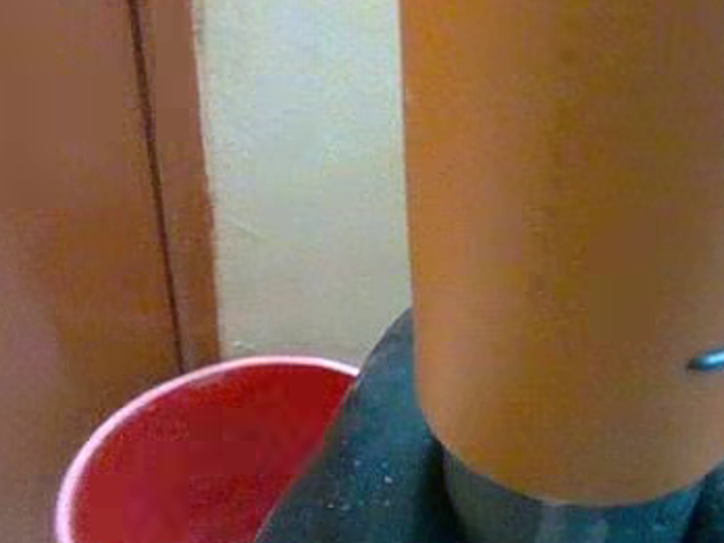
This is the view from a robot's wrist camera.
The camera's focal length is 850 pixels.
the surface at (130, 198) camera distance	68.3cm
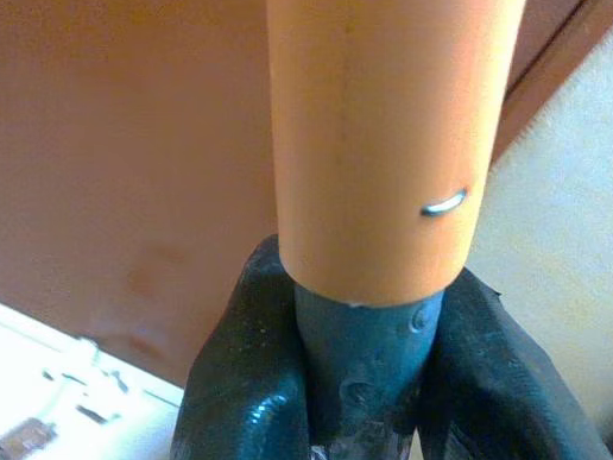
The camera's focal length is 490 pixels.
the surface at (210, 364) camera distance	6.3cm
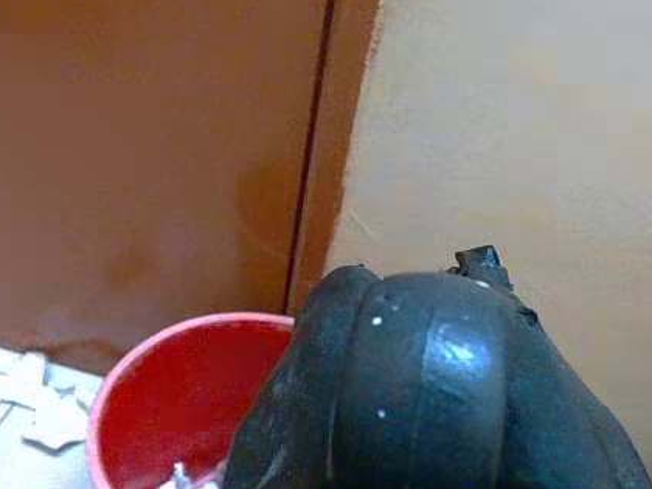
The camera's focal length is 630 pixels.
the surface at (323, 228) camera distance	63.2cm
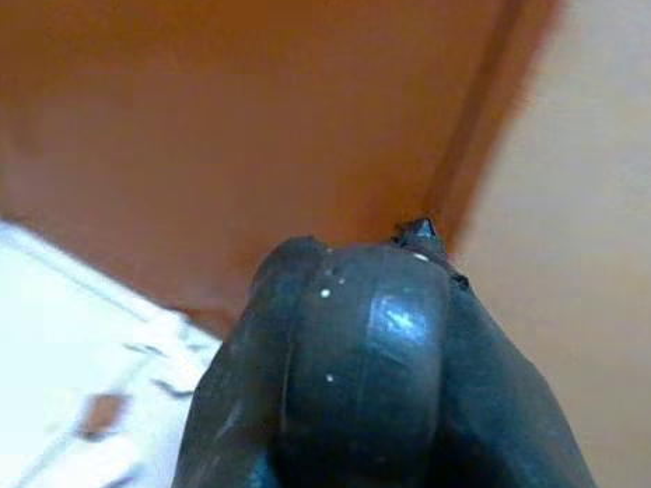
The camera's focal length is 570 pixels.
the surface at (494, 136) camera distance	53.3cm
